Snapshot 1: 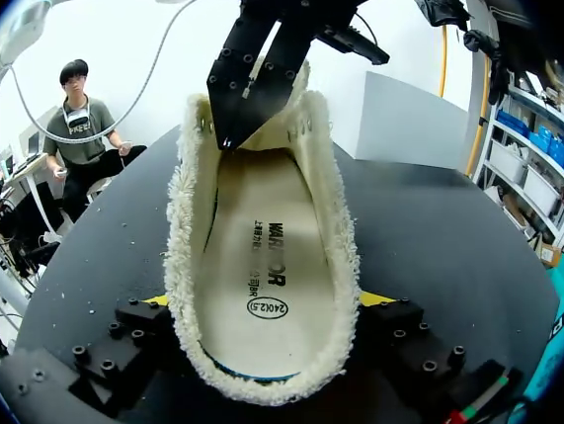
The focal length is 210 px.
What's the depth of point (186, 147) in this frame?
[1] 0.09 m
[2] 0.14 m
[1] 0.09 m
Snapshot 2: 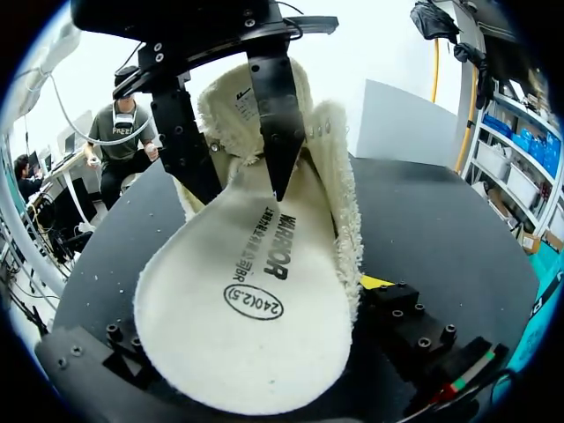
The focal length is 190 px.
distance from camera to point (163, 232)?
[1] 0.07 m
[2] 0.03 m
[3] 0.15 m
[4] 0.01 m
[3] 0.15 m
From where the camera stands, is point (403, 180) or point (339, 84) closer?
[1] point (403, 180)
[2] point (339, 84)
[1] point (403, 180)
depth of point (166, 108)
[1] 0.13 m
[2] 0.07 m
[2] 0.07 m
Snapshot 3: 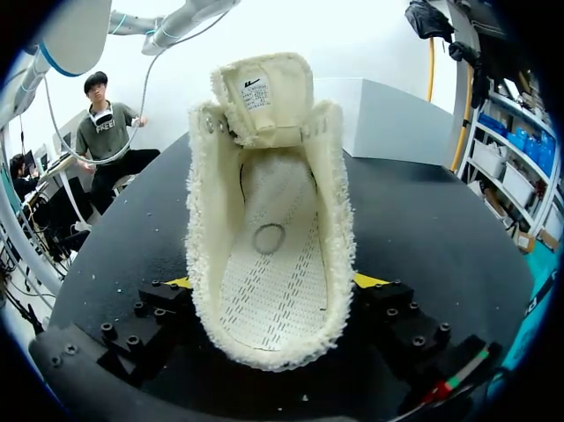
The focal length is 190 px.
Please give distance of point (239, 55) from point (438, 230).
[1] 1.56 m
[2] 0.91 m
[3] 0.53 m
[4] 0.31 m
[1] 1.56 m
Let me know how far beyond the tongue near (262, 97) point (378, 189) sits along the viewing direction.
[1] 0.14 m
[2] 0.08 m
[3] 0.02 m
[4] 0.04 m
[2] 0.08 m
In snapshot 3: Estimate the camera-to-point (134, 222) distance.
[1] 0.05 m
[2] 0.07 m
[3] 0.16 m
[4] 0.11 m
[3] 0.16 m
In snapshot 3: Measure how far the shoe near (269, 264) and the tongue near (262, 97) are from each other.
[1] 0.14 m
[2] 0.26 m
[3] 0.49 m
[1] 0.14 m
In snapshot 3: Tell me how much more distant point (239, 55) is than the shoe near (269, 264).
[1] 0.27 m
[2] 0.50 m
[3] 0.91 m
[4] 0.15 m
[3] 0.91 m
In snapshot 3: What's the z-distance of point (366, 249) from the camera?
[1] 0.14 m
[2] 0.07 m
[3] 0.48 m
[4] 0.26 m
[1] 0.14 m
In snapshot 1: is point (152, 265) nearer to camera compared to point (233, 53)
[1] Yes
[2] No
[2] No
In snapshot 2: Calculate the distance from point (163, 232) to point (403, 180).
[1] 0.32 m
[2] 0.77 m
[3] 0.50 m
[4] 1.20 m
[1] 0.32 m
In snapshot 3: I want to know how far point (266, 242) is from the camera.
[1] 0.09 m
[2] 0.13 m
[2] 0.13 m
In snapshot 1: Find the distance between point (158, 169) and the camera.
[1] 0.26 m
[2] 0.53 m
[1] 0.26 m
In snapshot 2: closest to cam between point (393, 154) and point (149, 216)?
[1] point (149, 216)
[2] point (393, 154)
[1] point (149, 216)
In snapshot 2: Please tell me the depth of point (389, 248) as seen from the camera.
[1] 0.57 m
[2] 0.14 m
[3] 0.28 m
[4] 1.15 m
[2] 0.14 m
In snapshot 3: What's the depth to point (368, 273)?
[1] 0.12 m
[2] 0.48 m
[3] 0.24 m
[1] 0.12 m
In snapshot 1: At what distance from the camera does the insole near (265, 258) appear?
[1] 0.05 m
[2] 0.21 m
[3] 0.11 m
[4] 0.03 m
[3] 0.11 m
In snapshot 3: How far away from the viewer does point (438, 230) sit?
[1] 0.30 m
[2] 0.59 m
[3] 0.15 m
[3] 0.15 m
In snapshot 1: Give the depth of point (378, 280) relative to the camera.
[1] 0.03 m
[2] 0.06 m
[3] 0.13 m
[3] 0.13 m
